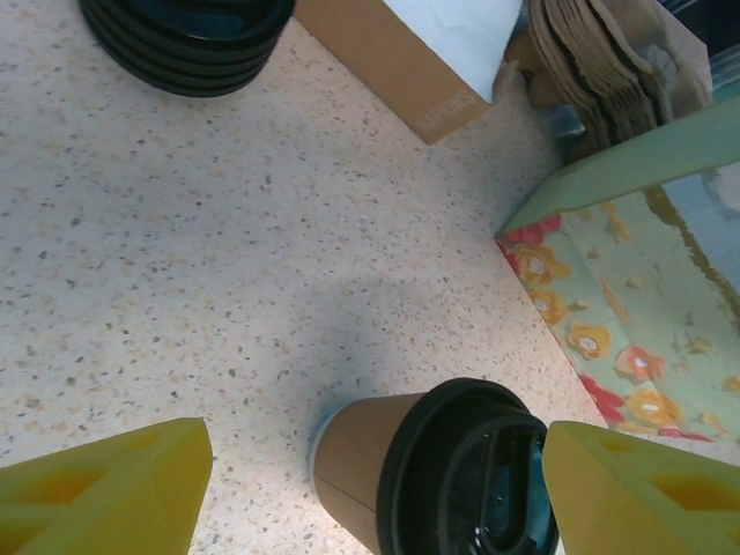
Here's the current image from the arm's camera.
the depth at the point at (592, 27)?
31.6 centimeters from the camera.
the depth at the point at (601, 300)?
31.7 centimeters from the camera.
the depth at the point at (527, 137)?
39.4 centimeters from the camera.
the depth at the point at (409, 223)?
30.1 centimeters from the camera.
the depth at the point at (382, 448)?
17.4 centimeters from the camera.
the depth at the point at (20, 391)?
17.4 centimeters from the camera.
